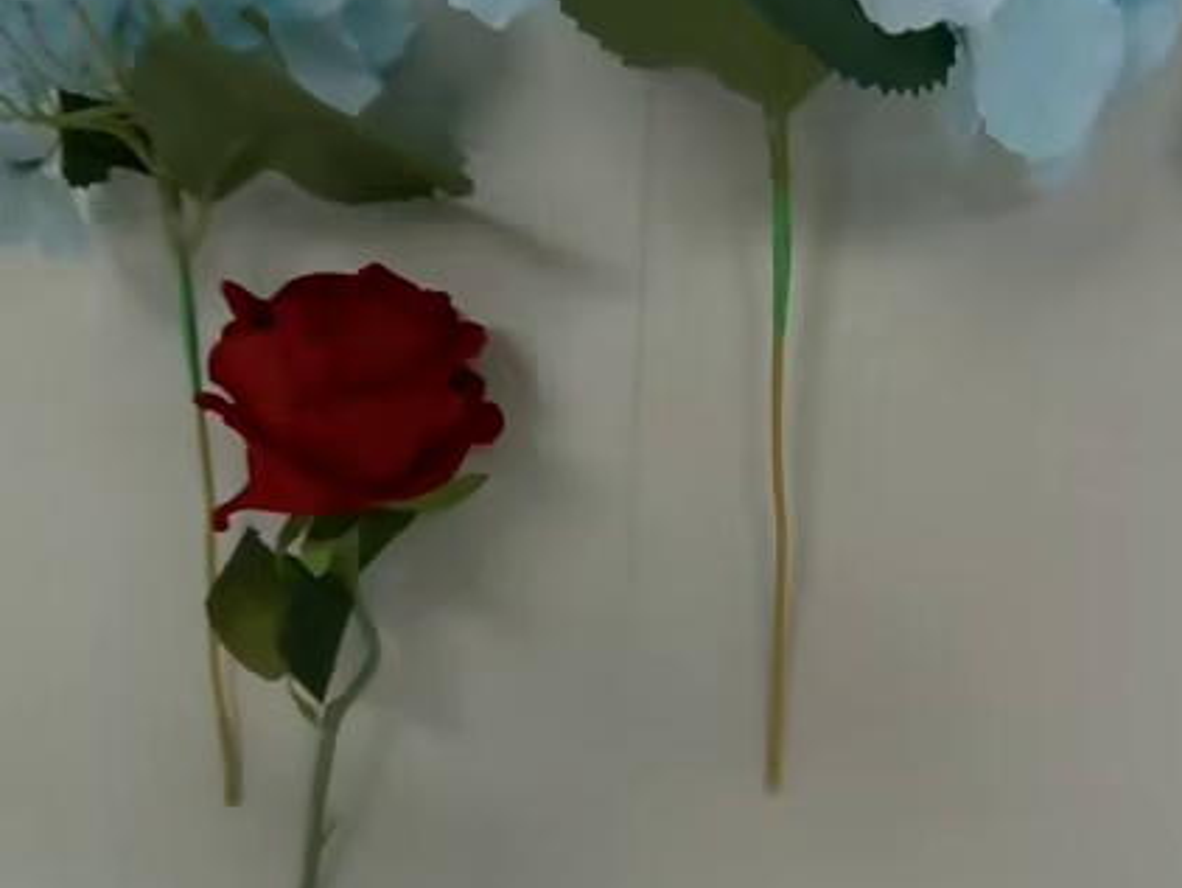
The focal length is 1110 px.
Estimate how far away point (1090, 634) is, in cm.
29.1
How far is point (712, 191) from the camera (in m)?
0.302
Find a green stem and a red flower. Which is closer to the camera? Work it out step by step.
Green stem: at (315, 836), depth ~ 40.2 cm
Red flower: at (376, 387), depth ~ 29.1 cm
Compare the depths: 29.1 < 40.2
Answer: red flower
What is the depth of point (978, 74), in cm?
21.3
